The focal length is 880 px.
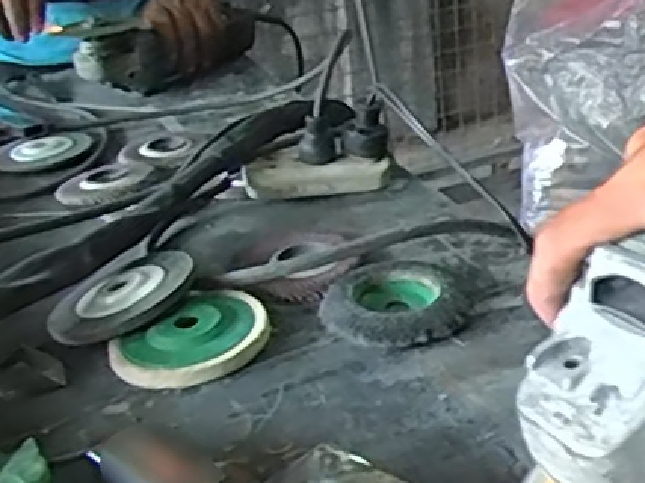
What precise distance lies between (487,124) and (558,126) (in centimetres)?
51.0

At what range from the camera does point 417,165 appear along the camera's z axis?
7.641ft

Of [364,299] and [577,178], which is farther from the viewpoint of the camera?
[577,178]

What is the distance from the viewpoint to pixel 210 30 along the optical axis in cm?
107.3

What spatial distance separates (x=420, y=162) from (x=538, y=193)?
12.63 inches

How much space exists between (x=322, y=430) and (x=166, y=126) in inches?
21.28

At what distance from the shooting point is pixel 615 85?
2172 millimetres

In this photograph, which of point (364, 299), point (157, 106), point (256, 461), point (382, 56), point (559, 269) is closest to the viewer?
point (559, 269)

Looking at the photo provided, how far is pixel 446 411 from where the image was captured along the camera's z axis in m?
0.457

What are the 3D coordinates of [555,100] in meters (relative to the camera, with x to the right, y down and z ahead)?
(0.594, -0.360, 2.221)

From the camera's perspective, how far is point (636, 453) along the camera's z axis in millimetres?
269

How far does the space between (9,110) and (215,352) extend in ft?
2.084

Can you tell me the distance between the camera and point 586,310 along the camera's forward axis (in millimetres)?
305

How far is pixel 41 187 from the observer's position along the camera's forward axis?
0.806m

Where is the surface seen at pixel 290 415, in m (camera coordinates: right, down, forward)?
(-0.017, 0.093, 0.470)

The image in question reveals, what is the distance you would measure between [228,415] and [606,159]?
1.892 m

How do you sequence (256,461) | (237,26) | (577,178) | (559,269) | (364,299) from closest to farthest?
(559,269) < (256,461) < (364,299) < (237,26) < (577,178)

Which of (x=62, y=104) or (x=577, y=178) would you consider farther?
(x=577, y=178)

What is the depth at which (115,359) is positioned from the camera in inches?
20.54

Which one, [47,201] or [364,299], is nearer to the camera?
[364,299]

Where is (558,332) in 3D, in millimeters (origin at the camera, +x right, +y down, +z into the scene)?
(84, 33, 310)

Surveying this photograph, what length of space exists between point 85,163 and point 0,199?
8.4 centimetres

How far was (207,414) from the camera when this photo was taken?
481mm
